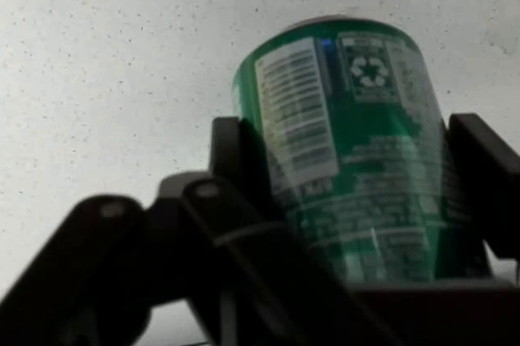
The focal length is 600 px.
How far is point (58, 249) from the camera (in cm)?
10.3
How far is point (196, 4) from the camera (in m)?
0.502
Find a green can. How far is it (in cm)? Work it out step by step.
Location: (355, 139)
Endpoints: (269, 187), (443, 133)
Apparent span = sqrt((443 - 269)^2 + (187 - 133)^2) = 182 px
Physical span: about 4.4 cm
Depth = focal length * physical span / apparent span = 600 * 4.4 / 182 = 14.5 cm
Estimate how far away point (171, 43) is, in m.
0.520
